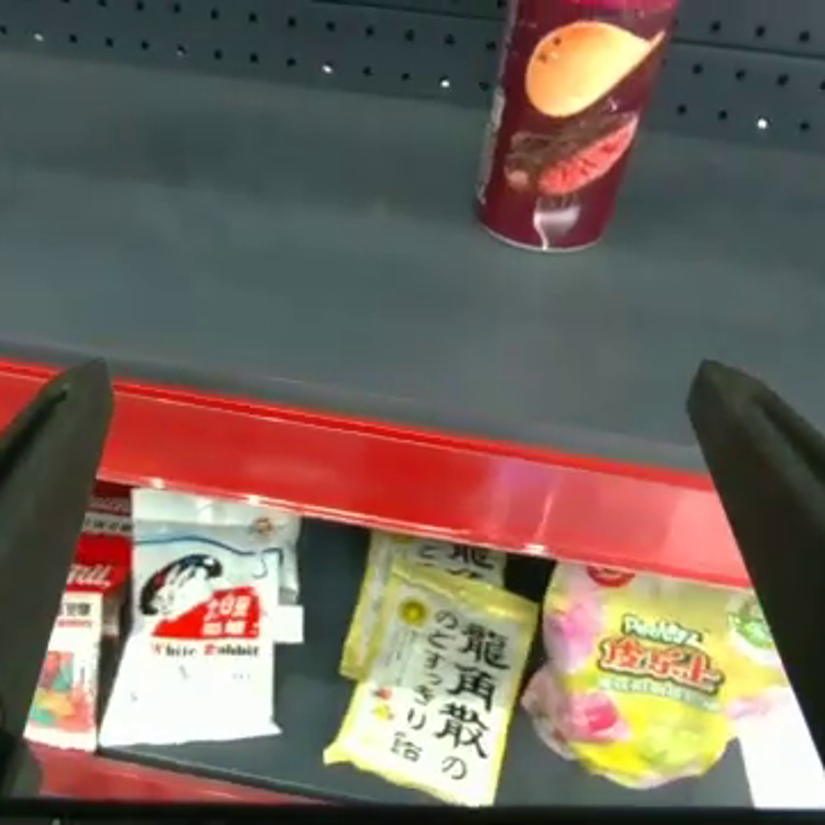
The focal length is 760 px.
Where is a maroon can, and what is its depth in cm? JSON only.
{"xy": [583, 44], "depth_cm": 28.9}
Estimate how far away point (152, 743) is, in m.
0.590
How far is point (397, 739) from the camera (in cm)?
58.7
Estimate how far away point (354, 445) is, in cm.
26.1
